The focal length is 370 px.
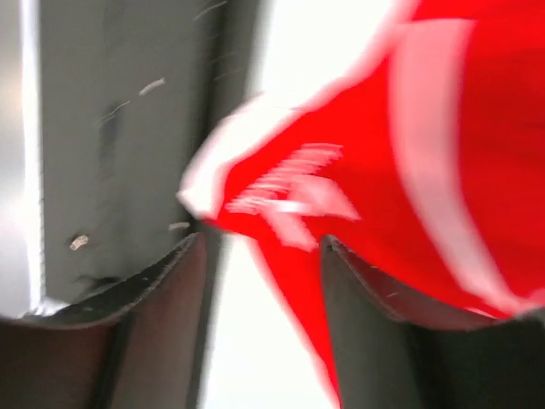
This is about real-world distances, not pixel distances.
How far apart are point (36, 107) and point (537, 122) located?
30.7cm

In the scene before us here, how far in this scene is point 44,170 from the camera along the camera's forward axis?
0.267 m

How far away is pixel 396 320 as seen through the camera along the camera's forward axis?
68 millimetres

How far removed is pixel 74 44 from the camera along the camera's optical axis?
0.234 meters

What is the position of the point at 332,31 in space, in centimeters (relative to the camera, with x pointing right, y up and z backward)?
(3.2, 9.3, -19.7)

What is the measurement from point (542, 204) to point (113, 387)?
21.0cm

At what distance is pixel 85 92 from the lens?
0.241 m

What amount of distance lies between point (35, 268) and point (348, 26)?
29.7cm

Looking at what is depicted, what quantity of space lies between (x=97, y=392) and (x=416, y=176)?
0.601 ft

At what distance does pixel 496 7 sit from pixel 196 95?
6.43 inches

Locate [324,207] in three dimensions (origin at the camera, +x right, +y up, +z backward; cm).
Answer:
(3.0, -0.2, -21.9)

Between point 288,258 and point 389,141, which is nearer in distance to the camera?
point 389,141

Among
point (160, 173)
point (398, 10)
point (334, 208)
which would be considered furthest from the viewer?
point (160, 173)

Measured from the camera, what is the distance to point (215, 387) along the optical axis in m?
0.290

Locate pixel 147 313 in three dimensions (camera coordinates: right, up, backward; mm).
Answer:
(-28, -24, -81)

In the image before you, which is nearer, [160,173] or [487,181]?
[487,181]

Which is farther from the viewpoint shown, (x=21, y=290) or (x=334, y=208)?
(x=21, y=290)

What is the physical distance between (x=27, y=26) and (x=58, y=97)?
0.049 m

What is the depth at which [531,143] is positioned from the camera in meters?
0.184

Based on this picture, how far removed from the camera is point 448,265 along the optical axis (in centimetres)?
20.8

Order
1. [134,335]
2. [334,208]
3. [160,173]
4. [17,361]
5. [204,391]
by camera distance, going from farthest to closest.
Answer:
[204,391], [160,173], [334,208], [134,335], [17,361]

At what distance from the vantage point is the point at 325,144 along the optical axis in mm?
209

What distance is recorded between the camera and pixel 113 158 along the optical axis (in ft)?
0.823
